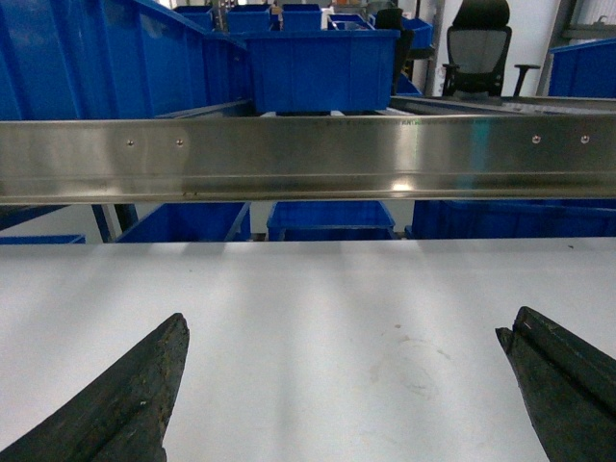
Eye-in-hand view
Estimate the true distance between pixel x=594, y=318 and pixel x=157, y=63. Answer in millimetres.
663 mm.
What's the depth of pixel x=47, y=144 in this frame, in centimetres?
44.0 cm.
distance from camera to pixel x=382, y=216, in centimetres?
144.4 cm.
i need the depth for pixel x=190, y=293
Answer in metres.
0.454 m.
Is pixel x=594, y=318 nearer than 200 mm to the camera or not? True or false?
False.
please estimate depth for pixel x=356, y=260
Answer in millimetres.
514 mm.
